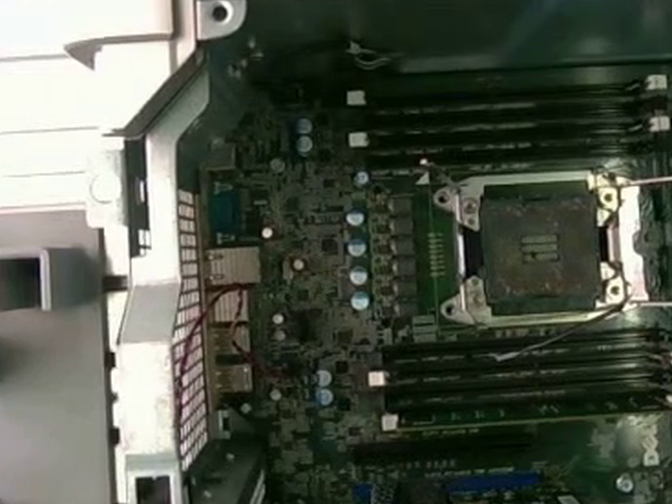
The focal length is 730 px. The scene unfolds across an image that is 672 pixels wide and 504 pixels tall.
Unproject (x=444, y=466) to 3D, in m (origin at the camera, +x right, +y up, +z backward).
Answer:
(0.054, -0.107, -0.362)

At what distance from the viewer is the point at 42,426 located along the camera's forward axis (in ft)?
1.25

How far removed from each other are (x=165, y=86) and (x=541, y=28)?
0.17m

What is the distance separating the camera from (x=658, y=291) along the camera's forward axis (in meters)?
0.36

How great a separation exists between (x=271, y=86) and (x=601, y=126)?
0.547ft

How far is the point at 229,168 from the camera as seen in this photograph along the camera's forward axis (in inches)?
14.22

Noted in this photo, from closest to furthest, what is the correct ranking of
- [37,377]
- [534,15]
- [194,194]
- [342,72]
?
[534,15] < [194,194] < [342,72] < [37,377]

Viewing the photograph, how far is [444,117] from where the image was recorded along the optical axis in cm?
36.0

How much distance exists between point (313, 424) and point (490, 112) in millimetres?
179

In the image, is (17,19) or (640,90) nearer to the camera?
(640,90)

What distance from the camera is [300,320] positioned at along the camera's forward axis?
0.36 metres

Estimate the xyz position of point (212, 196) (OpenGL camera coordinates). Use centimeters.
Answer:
(-6.0, 2.7, -35.7)

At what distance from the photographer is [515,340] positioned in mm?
359

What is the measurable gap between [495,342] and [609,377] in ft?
0.19

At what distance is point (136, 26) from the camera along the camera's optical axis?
0.697ft

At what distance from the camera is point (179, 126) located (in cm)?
22.9

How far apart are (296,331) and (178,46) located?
18.0 centimetres

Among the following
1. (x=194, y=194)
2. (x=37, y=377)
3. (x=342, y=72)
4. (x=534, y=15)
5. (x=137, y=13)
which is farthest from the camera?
(x=37, y=377)

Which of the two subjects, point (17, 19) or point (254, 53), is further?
point (17, 19)

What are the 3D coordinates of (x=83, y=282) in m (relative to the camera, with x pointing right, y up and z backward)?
(-0.130, -0.015, -0.378)

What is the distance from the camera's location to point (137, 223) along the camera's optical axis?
0.23 meters

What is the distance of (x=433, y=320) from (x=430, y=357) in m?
0.02

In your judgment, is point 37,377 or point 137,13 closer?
point 137,13
